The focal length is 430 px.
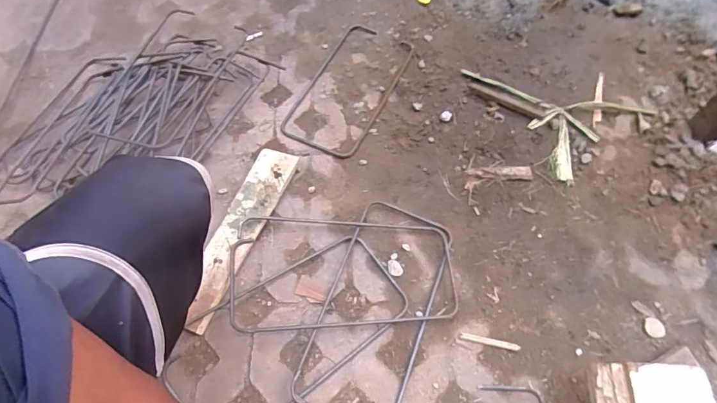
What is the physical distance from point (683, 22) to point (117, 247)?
1211 millimetres

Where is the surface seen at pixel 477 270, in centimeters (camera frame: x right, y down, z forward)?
(19.5, 11.5, 71.1)

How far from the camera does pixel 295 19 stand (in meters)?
1.020

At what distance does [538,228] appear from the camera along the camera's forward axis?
0.751 m

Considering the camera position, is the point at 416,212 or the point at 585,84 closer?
the point at 416,212

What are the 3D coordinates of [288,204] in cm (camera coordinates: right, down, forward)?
(-12.7, 0.6, 76.8)

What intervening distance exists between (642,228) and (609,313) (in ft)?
0.576

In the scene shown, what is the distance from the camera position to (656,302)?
68.4cm

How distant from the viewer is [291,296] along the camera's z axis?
0.679 meters

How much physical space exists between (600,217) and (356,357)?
0.488 metres

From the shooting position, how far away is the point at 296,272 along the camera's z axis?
0.697m

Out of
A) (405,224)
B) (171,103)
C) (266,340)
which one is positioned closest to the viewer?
(266,340)

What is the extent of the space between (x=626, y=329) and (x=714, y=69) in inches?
24.32

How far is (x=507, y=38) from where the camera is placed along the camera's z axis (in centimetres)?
97.8

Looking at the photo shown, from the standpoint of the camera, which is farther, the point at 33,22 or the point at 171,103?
the point at 33,22

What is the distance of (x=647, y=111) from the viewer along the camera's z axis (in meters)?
0.872

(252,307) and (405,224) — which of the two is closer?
(252,307)

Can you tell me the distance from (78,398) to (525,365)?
1.900ft

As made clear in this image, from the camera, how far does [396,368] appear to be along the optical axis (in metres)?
0.635

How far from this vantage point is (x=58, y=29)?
995 mm

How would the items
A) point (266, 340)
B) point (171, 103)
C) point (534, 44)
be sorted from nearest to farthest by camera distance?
point (266, 340) < point (171, 103) < point (534, 44)

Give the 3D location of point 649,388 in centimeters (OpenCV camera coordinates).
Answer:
(32.9, 21.2, 49.3)

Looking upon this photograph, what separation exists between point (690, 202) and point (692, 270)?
5.03 inches
